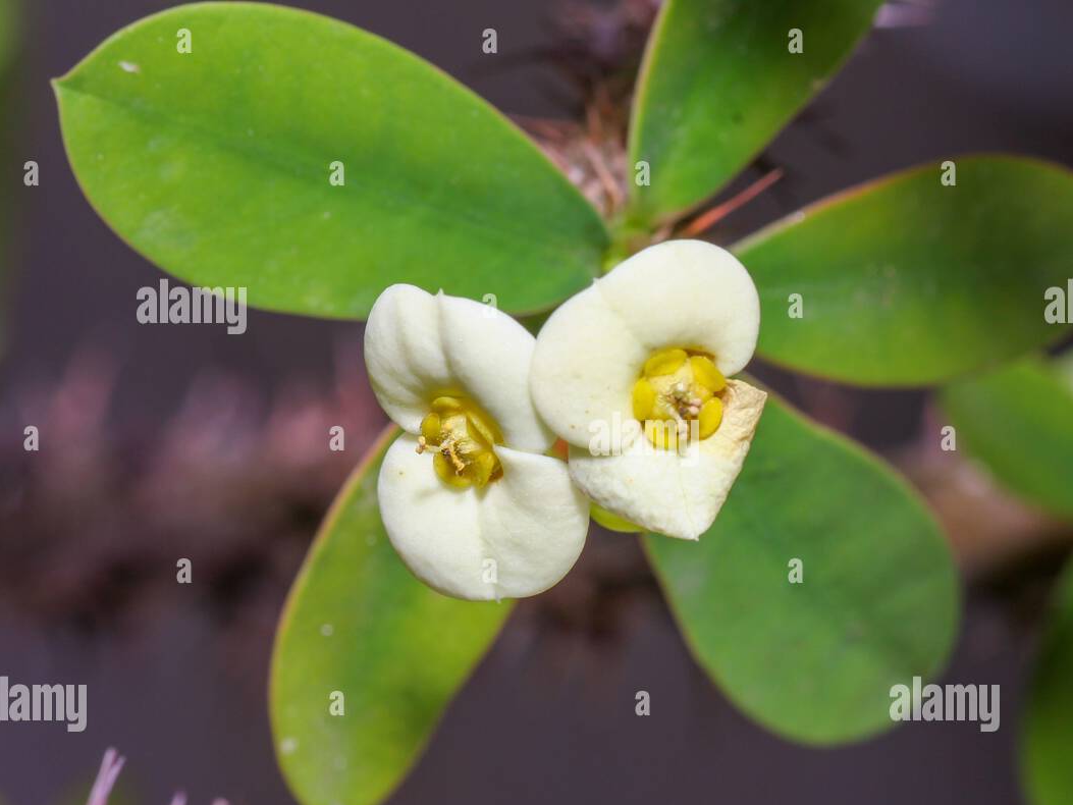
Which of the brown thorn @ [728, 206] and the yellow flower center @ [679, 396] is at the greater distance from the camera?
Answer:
The brown thorn, I'd say.
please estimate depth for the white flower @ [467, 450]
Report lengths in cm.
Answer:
Roughly 9.7 centimetres.
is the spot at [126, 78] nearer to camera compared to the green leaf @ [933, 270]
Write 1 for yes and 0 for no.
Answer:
1
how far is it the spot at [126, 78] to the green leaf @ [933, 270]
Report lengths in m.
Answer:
Roughly 0.056 metres in a straight line.
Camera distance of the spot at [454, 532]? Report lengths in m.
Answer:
The camera is 0.097 metres from the spot at [454, 532].
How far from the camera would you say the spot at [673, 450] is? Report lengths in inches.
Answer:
Its depth is about 3.7 inches.
